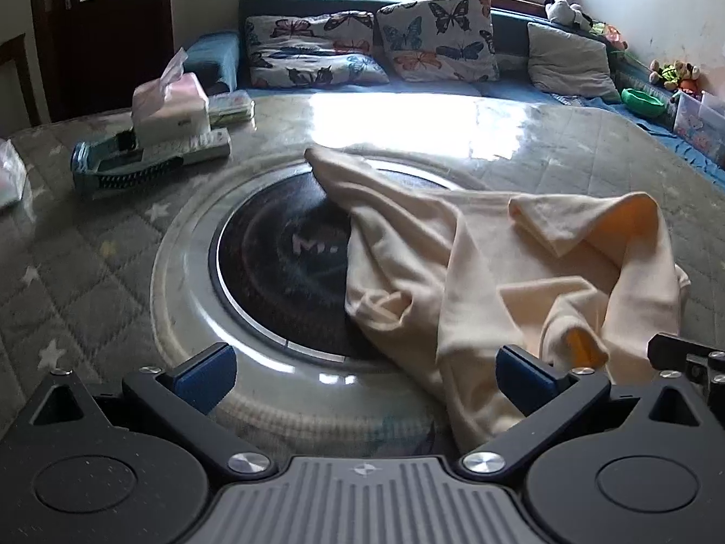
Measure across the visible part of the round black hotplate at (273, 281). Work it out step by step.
Real size ~ 9.5 cm
Edge pixels: (218, 295), (346, 265)
Apparent size = sqrt((346 - 218)**2 + (295 - 265)**2) = 131 px
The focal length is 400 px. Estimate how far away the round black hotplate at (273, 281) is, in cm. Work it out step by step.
Distance = focal length * real size / apparent size = 400 * 9.5 / 131 = 29.0 cm
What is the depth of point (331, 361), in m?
0.229
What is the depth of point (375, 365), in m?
0.227
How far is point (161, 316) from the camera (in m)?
0.239
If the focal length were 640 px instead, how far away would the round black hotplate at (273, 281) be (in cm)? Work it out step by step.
Distance = focal length * real size / apparent size = 640 * 9.5 / 131 = 46.4 cm
